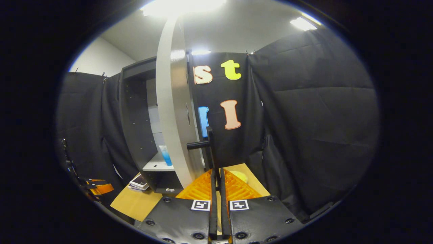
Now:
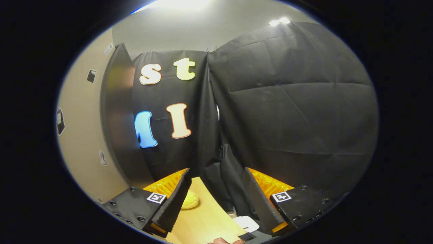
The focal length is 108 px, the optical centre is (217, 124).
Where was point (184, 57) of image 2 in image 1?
[229, 59]
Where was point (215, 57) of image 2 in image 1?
[257, 60]
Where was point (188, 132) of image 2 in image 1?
[239, 124]
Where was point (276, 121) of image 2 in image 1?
[309, 117]
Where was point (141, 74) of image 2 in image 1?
[195, 75]
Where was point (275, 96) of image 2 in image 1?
[308, 97]
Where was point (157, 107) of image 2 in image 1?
[212, 103]
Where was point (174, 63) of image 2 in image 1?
[221, 65]
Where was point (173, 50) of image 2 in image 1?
[217, 52]
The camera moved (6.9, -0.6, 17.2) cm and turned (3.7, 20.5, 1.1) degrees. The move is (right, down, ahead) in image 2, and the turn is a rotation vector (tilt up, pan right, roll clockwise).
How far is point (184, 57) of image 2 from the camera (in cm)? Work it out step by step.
Same point in image 1: (229, 59)
Lens distortion: too large to triangulate
Depth by eye: about 76.1 cm
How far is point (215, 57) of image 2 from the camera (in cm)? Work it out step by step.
Same point in image 1: (257, 60)
Lens distortion: too large to triangulate
Depth by eye: about 77.2 cm
